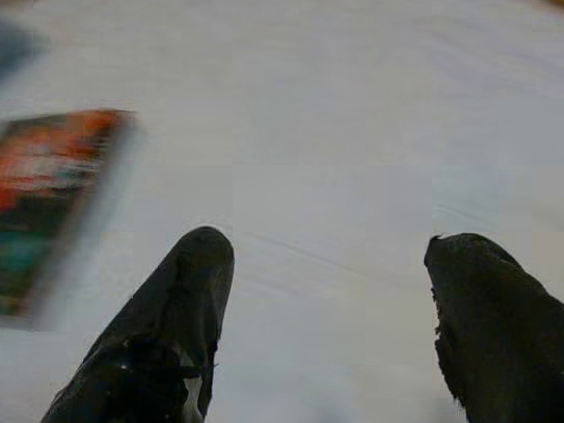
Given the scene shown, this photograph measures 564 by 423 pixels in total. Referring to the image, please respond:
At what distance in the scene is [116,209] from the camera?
0.986 feet

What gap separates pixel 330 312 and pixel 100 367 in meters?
0.184

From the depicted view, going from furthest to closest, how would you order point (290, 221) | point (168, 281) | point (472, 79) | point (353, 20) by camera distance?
point (353, 20) > point (472, 79) > point (290, 221) > point (168, 281)

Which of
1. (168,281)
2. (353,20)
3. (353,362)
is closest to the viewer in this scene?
(168,281)

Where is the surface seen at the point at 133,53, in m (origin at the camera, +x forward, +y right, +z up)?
(0.445, -0.155, 0.165)

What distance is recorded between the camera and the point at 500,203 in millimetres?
265

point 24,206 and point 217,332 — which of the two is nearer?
point 217,332

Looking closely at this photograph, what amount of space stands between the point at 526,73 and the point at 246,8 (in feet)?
1.011

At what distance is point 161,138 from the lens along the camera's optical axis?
0.346 m

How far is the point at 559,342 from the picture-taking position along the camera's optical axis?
0.199ft

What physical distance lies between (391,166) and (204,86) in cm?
19.5

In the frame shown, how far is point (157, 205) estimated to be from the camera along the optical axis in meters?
0.300

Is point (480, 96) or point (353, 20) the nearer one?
point (480, 96)

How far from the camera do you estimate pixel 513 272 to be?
0.247ft

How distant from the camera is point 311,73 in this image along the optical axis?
1.269ft

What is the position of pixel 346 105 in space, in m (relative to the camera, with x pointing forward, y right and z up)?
(0.350, 0.054, 0.089)

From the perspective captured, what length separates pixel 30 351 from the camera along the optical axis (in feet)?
0.800

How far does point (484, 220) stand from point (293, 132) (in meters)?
0.157

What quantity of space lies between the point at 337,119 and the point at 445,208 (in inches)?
4.68

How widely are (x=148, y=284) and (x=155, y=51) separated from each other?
423 millimetres

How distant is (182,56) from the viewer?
1.414 feet

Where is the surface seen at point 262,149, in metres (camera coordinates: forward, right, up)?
(0.327, -0.015, 0.048)
